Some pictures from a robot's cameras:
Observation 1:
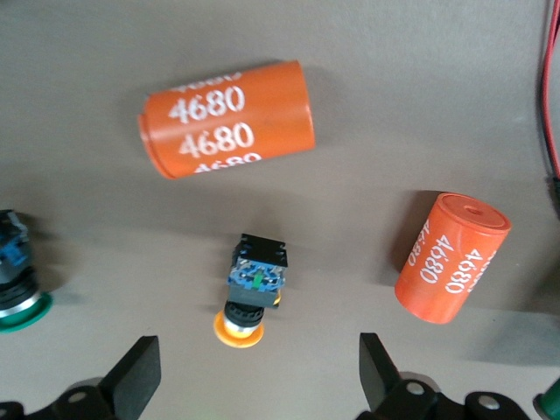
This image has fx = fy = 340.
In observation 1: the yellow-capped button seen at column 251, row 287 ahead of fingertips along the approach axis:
6.4 cm
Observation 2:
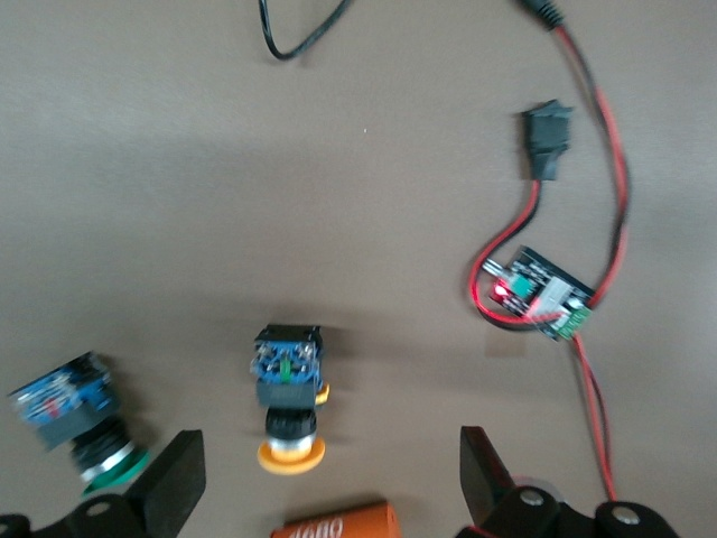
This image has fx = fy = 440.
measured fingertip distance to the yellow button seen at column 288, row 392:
7.7 cm
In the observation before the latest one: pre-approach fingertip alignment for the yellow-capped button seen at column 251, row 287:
left: 1.1 cm, then up: 0.7 cm
